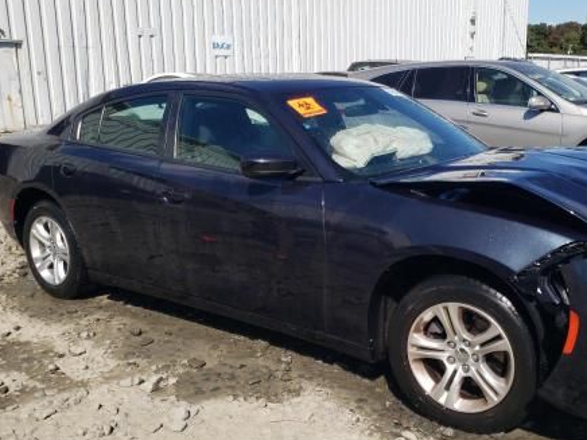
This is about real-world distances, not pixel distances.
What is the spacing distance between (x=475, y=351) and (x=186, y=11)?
16.2 meters

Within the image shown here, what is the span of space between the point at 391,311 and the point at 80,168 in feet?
7.88

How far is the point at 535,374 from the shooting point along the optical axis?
2900 mm

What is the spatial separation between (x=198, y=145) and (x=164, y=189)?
315 millimetres

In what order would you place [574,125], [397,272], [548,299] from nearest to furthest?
[548,299]
[397,272]
[574,125]

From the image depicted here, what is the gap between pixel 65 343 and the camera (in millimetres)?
4425

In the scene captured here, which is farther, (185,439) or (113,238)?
(113,238)

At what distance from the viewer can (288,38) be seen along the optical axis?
2063cm

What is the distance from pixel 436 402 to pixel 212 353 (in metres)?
1.48

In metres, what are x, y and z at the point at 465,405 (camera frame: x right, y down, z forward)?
(0.78, 0.84, 3.16)

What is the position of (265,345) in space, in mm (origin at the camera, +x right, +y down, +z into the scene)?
(-163, 746, 4233)

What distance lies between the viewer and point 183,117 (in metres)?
4.26

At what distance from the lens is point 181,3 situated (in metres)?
17.7

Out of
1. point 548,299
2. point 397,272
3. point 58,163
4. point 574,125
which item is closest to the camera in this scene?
point 548,299

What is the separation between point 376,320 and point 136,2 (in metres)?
14.9

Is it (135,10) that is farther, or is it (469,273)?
(135,10)

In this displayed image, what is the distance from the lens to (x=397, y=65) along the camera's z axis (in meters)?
9.83

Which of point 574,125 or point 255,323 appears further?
point 574,125

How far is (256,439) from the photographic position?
3230mm

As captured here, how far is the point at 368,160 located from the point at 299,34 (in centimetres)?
1789

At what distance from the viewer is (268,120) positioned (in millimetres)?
3841

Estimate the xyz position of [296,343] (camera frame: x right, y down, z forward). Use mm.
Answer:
(21, 739, 4227)

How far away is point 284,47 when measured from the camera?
20566 millimetres
